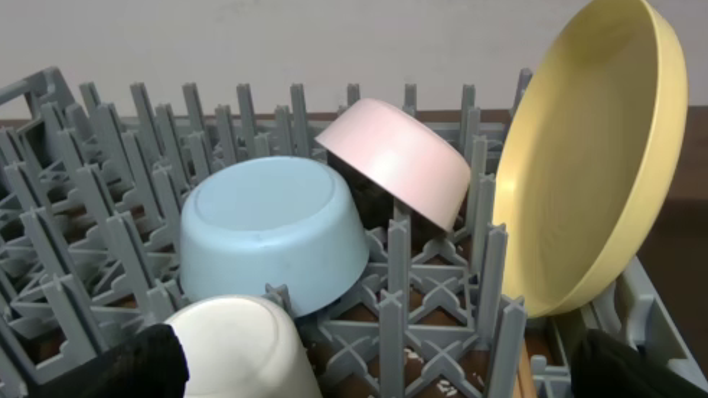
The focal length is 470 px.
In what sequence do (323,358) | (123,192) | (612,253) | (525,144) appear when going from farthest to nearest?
(123,192) > (525,144) > (323,358) > (612,253)

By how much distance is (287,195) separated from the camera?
0.28 metres

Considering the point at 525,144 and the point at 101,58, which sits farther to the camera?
the point at 101,58

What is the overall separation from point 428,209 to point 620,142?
115mm

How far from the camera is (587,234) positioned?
24.4cm

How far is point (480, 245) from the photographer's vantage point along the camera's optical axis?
0.32m

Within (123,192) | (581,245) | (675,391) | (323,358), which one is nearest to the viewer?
(675,391)

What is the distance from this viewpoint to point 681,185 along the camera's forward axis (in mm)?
430

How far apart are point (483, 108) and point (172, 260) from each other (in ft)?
1.39

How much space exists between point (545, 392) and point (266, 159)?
0.22 m

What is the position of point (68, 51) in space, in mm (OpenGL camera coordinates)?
(-355, 184, -593)

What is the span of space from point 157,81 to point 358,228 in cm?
44.2

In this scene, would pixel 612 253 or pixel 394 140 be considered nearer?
pixel 612 253

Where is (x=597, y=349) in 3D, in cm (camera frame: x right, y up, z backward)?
(4.6, -2.8, -8.6)

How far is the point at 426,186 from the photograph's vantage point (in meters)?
0.29

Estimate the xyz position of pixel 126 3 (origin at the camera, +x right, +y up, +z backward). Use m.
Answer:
(-0.268, 0.231, -0.558)

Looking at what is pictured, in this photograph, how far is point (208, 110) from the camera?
62.5cm

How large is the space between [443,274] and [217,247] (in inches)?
6.41

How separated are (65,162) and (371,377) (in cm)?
33.5

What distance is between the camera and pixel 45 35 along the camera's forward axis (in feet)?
1.92

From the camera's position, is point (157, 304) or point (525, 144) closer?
point (157, 304)

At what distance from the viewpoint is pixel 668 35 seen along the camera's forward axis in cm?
19.1

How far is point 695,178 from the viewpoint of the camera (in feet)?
1.44
